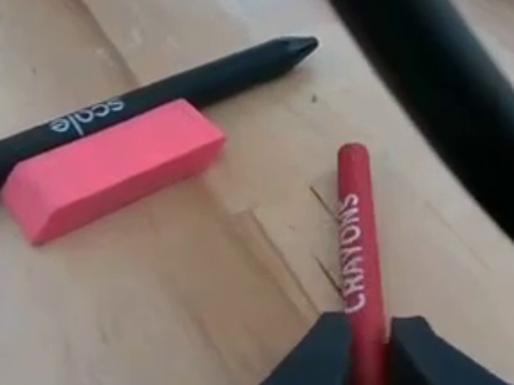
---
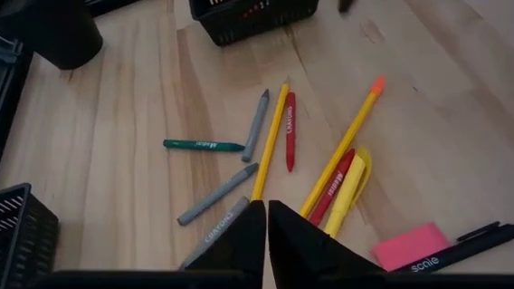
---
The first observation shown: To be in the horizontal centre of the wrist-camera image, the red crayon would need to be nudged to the left.
